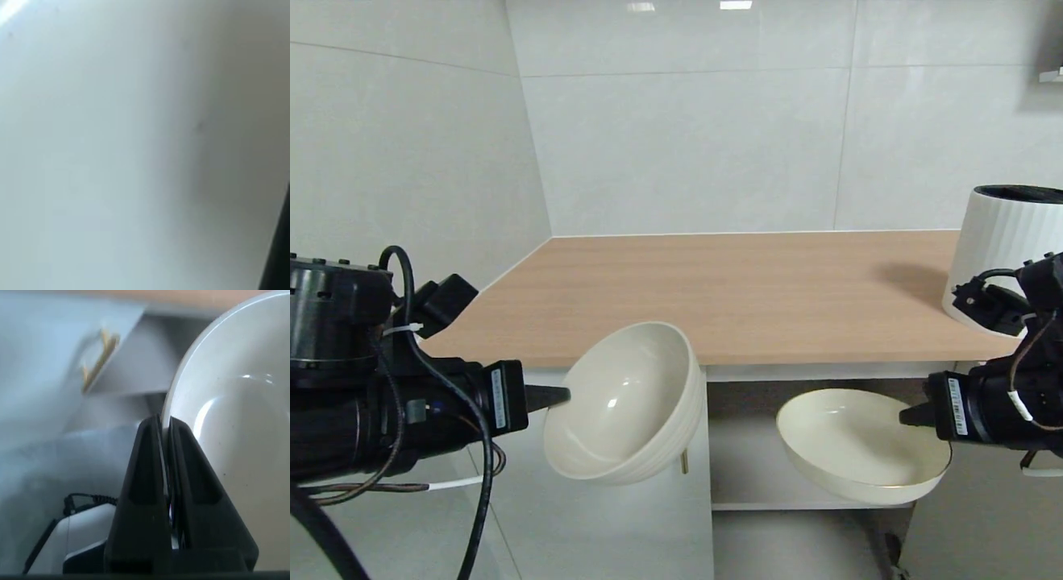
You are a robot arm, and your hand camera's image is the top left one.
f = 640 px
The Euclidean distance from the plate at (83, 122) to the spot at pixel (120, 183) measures 2.2cm.
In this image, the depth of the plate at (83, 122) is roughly 19.9cm.
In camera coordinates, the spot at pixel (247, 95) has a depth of 17.3cm.
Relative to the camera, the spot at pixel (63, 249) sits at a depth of 19.5cm.
